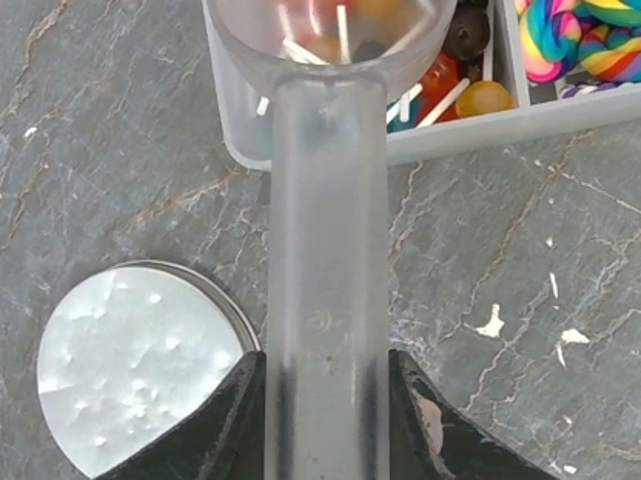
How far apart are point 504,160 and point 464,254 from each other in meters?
0.032

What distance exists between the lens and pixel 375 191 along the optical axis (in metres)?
0.141

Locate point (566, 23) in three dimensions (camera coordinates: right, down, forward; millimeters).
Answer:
(69, -61, 190)

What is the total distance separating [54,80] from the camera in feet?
0.812

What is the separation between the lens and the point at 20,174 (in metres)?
0.252

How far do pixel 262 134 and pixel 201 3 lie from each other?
5.0cm

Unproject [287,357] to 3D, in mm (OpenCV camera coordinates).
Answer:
(-6, 23, 130)

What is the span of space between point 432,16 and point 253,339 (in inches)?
4.93

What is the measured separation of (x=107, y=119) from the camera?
0.242 meters

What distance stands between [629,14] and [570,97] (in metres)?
0.026

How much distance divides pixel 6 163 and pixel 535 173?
0.621 ft

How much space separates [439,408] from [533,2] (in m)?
0.135

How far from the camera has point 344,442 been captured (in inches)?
4.91

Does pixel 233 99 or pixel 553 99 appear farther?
pixel 233 99

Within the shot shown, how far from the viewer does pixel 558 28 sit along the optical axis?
191mm

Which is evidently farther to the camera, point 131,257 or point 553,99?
point 131,257

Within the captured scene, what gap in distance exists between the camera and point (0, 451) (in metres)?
0.258

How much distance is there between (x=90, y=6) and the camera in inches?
9.57

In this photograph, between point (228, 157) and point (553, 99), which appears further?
point (228, 157)

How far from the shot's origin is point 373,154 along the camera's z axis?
0.144 meters

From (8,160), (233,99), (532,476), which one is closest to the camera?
(532,476)

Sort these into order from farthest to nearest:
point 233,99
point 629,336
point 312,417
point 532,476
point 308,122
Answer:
1. point 233,99
2. point 629,336
3. point 308,122
4. point 312,417
5. point 532,476

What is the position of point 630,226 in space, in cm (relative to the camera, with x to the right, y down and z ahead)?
(9.4, -0.4, 19.9)
